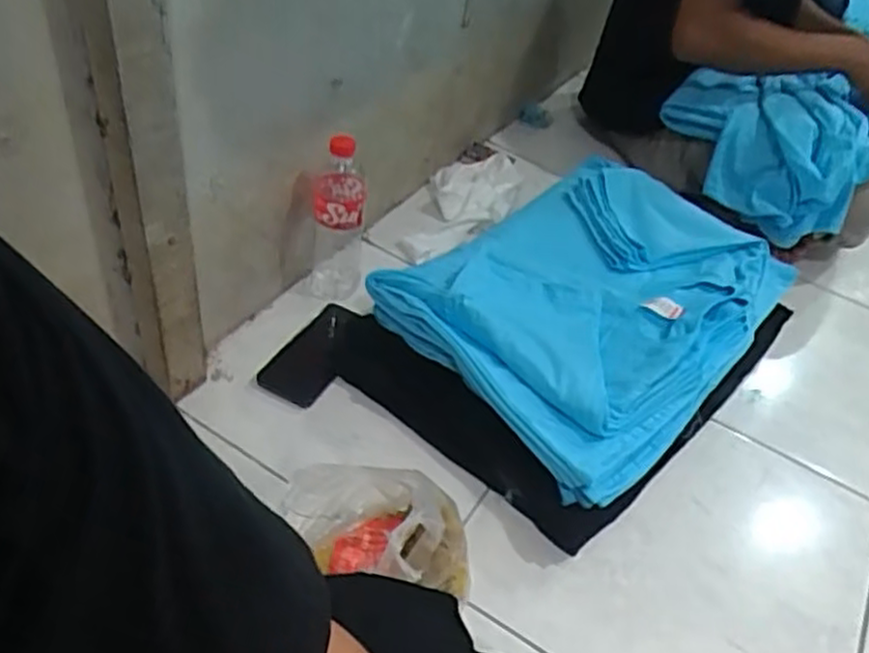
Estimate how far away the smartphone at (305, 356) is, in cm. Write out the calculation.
Edge pixels: (355, 314), (277, 396)
Real size across the view: about 14.2 cm
Apparent size = sqrt((355 - 277)^2 + (396 - 314)^2) = 113 px
Focal length: about 740 px
Distance = focal length * real size / apparent size = 740 * 14.2 / 113 = 93.0 cm
